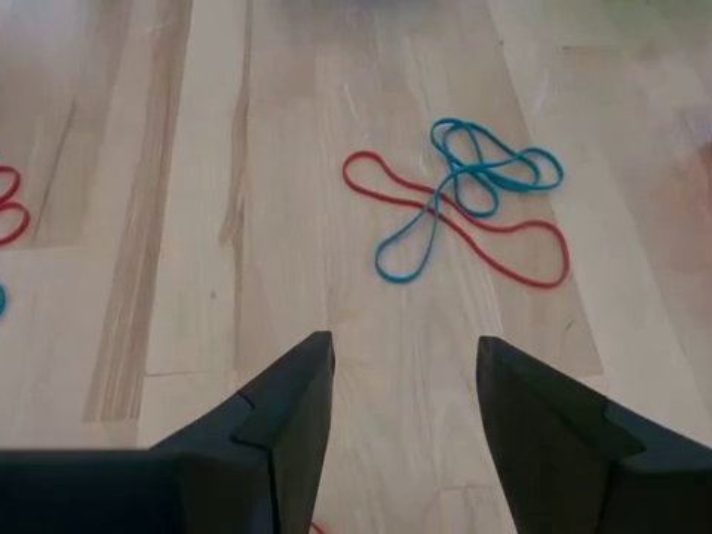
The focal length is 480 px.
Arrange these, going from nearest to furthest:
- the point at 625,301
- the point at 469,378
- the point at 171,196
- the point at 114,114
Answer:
the point at 469,378 < the point at 625,301 < the point at 171,196 < the point at 114,114

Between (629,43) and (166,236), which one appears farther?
(629,43)

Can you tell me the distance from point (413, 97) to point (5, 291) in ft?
0.903

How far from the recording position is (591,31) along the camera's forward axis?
1.210 ft

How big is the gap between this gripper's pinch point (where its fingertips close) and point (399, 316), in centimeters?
14.9

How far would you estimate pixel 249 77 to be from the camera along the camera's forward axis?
34.0 cm

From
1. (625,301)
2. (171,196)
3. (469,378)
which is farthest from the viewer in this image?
(171,196)

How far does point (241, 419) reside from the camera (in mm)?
65

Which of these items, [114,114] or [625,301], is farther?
[114,114]

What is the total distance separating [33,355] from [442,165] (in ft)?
0.832

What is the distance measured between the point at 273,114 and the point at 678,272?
26.8 centimetres

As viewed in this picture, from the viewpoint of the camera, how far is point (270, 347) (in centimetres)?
24.9

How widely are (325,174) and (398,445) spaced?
0.544 ft

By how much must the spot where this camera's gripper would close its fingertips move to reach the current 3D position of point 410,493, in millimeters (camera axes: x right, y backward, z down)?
(12, -109, 84)

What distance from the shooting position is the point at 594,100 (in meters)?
0.335

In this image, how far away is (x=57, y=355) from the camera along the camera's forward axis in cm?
24.6

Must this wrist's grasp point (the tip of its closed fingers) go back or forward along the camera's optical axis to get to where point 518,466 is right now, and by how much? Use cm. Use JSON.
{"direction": "back", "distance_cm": 2.5}

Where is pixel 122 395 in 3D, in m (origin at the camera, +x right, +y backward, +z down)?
(-0.115, -0.237, 0.063)

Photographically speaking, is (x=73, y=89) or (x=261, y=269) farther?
(x=73, y=89)

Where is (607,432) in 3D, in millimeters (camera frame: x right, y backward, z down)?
(34, -64, 22)

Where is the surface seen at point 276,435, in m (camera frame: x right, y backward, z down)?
(-0.010, -0.061, 0.022)

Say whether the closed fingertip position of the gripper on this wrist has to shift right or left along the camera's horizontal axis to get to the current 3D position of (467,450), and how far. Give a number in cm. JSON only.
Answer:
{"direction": "right", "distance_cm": 4.1}

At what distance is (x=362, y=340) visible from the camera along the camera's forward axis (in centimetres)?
25.2

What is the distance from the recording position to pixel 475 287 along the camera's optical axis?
0.266m

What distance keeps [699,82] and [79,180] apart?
43.3cm

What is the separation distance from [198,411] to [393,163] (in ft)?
0.604

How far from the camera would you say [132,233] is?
280 mm
